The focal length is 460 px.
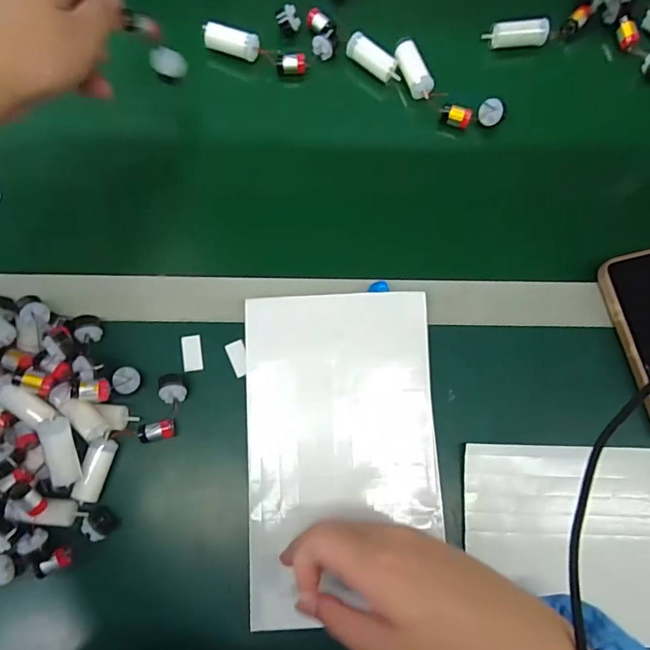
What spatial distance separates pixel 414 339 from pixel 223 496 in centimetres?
20.2

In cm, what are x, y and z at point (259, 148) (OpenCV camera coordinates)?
(-8.6, -21.9, 61.0)

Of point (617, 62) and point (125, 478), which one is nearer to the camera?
point (125, 478)

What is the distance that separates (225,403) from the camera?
0.374 meters

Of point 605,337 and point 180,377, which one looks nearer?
point 180,377

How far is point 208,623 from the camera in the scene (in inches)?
12.88

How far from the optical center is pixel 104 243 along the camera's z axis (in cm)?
54.9

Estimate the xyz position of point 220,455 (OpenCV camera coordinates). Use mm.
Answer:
(-86, 108, 361)

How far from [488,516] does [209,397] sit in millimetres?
244

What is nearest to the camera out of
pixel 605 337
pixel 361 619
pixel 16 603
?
pixel 361 619

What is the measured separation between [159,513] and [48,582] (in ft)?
0.320

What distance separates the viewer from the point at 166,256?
1.983 ft

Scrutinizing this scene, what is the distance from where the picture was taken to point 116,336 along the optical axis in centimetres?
38.6

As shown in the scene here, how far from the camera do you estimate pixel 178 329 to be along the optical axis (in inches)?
15.41

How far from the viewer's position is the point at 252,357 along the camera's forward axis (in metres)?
0.374

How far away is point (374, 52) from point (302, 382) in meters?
0.324

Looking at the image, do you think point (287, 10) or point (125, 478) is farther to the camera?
point (287, 10)

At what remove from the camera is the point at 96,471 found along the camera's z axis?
1.105 feet

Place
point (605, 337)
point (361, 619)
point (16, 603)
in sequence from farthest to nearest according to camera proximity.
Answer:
point (605, 337) → point (16, 603) → point (361, 619)

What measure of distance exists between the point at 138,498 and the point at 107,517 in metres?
0.029

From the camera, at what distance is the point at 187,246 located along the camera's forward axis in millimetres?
618

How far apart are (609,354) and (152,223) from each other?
1.695 feet

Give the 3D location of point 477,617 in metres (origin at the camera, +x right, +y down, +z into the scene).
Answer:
(0.081, 0.156, 0.230)
